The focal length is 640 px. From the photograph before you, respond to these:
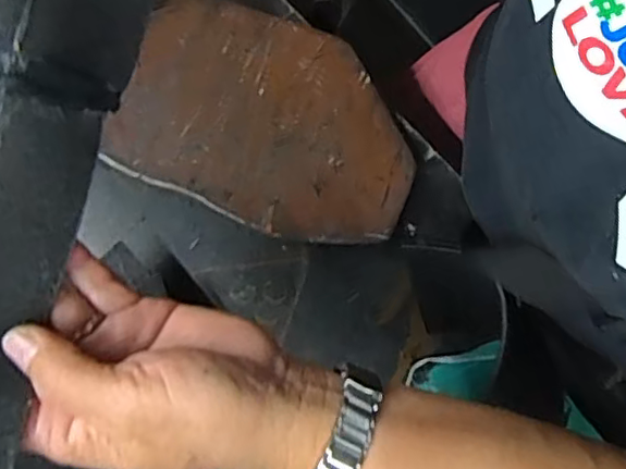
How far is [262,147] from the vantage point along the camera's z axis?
20.15 inches

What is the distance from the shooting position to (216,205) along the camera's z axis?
50.5 cm

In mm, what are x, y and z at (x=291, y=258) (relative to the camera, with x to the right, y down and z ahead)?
(-16, 16, 516)

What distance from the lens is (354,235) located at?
0.494 metres

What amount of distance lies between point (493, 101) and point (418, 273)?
0.660 ft

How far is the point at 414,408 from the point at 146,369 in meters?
0.119

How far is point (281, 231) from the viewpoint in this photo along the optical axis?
1.628ft

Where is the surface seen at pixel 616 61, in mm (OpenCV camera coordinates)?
(113, -64, 224)

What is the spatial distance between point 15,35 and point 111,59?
1.62 inches

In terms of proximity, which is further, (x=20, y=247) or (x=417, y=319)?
(x=417, y=319)

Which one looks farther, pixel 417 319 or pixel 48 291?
pixel 417 319

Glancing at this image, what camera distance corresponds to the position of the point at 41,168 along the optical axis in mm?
273

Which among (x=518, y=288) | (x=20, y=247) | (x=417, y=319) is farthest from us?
(x=417, y=319)

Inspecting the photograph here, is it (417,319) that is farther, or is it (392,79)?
(392,79)

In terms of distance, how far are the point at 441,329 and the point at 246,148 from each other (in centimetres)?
20.8

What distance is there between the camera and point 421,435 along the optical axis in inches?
11.44

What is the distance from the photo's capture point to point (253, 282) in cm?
51.4

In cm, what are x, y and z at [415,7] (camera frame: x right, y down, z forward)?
(13.0, -28.8, 76.5)

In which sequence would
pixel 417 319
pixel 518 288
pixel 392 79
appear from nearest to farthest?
pixel 518 288 → pixel 417 319 → pixel 392 79

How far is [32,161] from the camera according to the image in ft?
0.885

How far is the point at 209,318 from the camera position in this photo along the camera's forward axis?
307mm

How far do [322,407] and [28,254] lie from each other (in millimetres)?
138

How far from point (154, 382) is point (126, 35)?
152 millimetres
